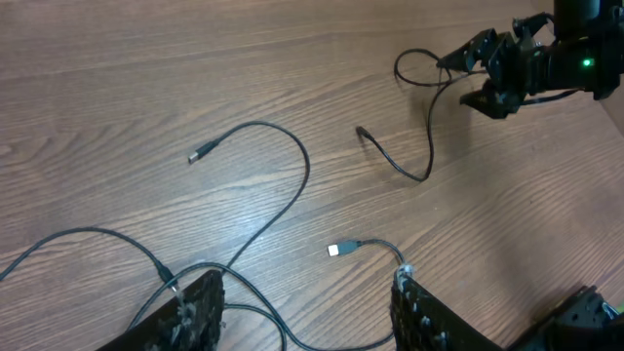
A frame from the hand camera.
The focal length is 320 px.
Between point (569, 27) and point (375, 133), the greater distance from the camera belongs to point (375, 133).
Looking through the camera, point (340, 141) is about 50.2 cm away.
The depth of point (306, 148) is 47.9 cm.
The real-world distance between point (375, 133) and point (569, 27) is approximately 27.3 cm.
